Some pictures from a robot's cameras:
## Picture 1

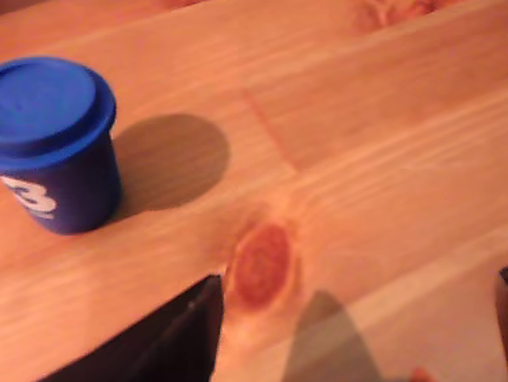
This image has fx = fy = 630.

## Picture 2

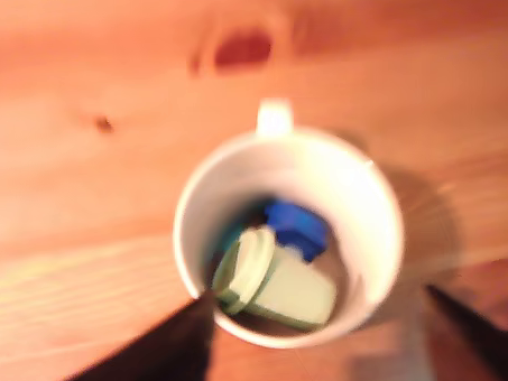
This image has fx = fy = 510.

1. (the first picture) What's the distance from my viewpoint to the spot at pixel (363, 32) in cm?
23.3 cm.
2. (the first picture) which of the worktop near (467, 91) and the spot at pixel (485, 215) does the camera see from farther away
The worktop near (467, 91).
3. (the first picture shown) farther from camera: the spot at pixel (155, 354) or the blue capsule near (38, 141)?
The blue capsule near (38, 141).
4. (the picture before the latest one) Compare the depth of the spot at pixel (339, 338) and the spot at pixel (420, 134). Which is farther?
The spot at pixel (420, 134).
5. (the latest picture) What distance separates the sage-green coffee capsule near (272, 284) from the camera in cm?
20.5 cm.
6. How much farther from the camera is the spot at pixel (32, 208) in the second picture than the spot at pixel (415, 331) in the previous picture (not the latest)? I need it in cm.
10.7 cm.
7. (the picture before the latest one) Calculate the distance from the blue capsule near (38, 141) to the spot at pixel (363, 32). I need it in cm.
13.2 cm.
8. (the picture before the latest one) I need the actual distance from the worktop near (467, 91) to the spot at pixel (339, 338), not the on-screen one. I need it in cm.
10.2 cm.
